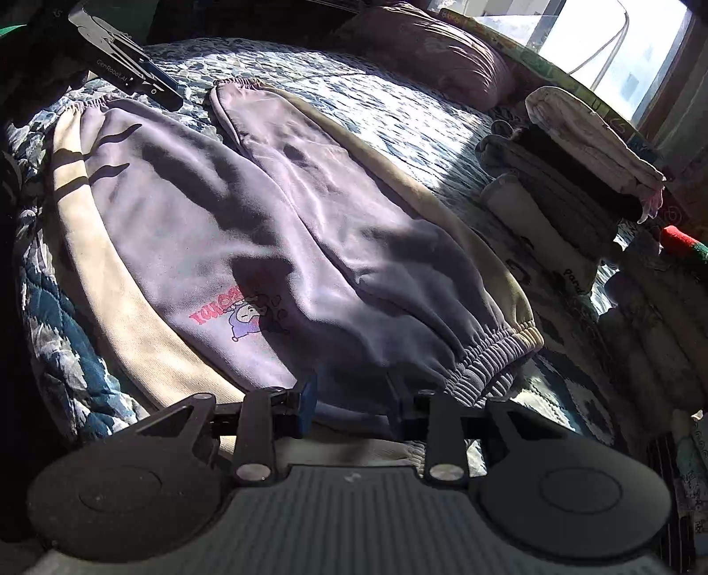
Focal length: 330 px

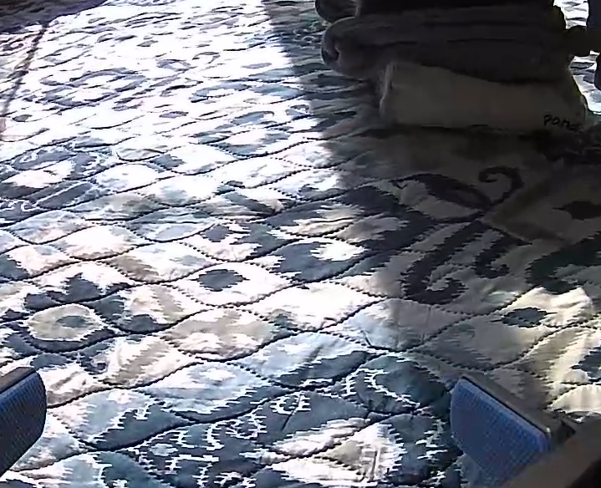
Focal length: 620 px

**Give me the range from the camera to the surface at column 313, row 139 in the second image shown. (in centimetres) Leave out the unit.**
57.8

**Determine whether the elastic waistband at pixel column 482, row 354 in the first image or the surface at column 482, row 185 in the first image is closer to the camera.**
elastic waistband at pixel column 482, row 354 in the first image

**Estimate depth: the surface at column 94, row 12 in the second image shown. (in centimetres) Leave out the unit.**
99.0

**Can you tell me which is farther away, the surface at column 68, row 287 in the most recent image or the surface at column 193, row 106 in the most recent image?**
surface at column 193, row 106 in the most recent image

